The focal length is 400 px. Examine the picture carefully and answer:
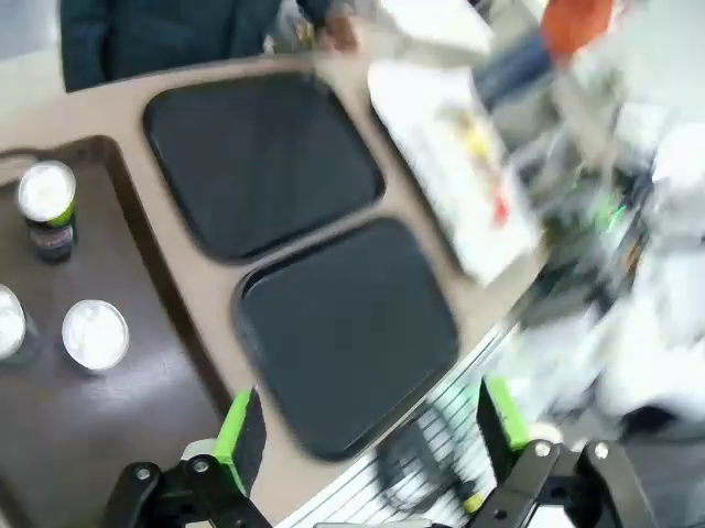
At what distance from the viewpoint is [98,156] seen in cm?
38.7

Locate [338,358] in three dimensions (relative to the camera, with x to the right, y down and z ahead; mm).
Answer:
(-17, 115, 509)

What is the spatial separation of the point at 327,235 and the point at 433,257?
8.52 inches

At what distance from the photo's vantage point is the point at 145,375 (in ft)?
1.181

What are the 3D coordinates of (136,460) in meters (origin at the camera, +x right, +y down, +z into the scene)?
(-0.215, 0.190, 0.324)

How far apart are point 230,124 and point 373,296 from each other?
1.046ft

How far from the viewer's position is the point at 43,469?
0.860ft

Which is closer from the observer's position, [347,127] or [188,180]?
[188,180]

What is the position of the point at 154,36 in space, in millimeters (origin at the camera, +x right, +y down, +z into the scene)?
(-299, -353, 480)

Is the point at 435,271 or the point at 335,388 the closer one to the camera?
the point at 335,388

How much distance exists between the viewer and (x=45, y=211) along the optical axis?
0.800 feet

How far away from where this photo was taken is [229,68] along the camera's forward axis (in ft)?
1.778

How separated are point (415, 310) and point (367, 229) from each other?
0.148 metres

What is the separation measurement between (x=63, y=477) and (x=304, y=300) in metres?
0.356

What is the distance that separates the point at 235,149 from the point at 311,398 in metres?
0.340

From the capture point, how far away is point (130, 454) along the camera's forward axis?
32.3 cm

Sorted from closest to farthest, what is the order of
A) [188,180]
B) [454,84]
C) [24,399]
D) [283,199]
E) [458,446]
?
[24,399] → [188,180] → [283,199] → [458,446] → [454,84]

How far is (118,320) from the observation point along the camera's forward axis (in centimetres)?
26.0

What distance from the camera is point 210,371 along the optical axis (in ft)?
1.329

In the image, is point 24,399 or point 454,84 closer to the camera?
point 24,399

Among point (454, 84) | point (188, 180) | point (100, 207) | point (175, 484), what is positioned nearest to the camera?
point (175, 484)

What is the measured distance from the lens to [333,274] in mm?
543

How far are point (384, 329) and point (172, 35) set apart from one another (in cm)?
55.0
